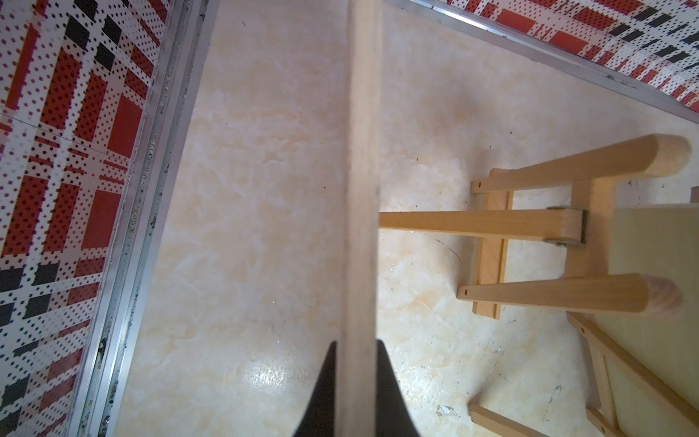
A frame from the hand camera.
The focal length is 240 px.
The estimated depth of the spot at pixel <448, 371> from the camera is 36 cm.
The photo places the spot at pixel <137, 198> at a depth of 33 cm.
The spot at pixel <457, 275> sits 37 cm from the camera.
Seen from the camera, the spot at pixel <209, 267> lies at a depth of 31 cm.
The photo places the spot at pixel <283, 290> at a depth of 32 cm.
